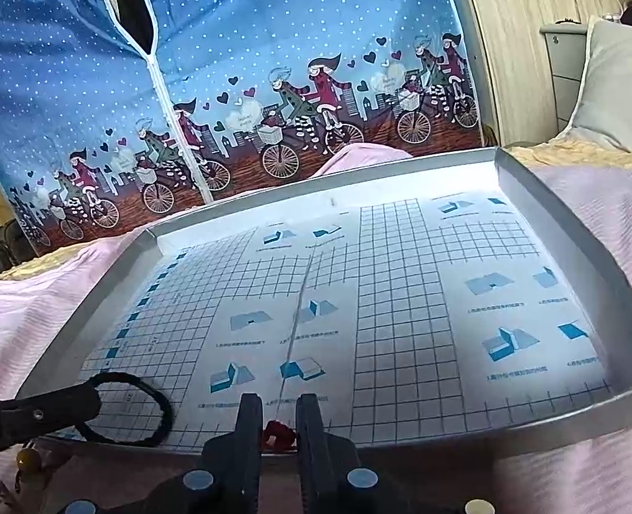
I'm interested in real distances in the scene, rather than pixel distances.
Could you work out the distance between point (464, 107) and point (408, 321)? Roughly is fine.
Answer:
About 93 cm, straight-line.
Which one is more in the foreground, point (408, 321) or point (543, 45)?
Answer:
Point (408, 321) is closest.
State how much farther from the camera point (42, 124) is than point (591, 172). Roughly is fine.
Answer:
I'd say 59 cm.
Camera distance of point (349, 71)? Roughly is fine.
Answer:
Estimated at 84 cm.
What's the distance to point (464, 107) from the camera position? Roughly is fine.
Answer:
Around 93 cm.
How far into the scene is point (111, 192), counting from the camera? Roughly is fine.
Answer:
Close to 101 cm.
